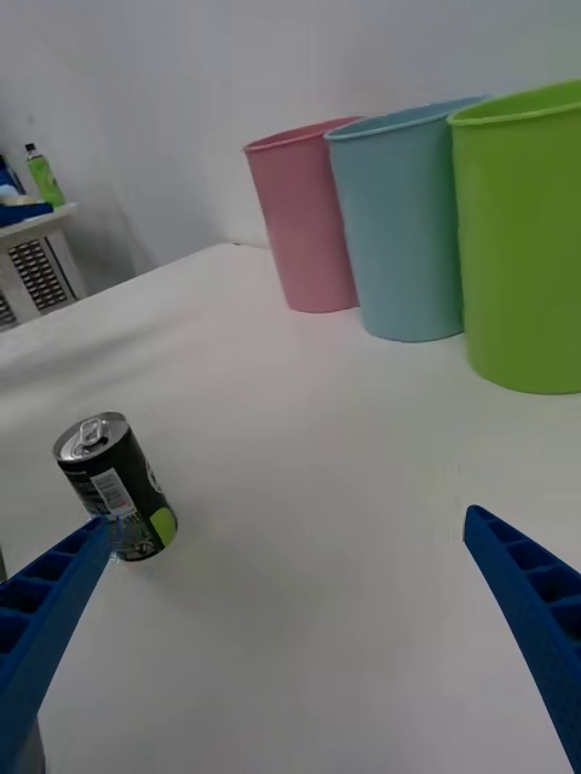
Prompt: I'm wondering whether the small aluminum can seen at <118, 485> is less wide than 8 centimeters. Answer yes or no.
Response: Yes

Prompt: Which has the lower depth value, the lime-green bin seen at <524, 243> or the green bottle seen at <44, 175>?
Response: The lime-green bin

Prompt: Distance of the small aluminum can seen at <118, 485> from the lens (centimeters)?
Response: ~31.9 centimeters

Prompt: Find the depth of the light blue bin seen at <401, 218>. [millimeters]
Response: ~467 millimeters

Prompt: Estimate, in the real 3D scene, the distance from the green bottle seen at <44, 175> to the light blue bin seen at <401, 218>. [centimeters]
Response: ~157.5 centimeters

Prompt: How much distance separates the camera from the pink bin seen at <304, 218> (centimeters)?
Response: ~59.3 centimeters

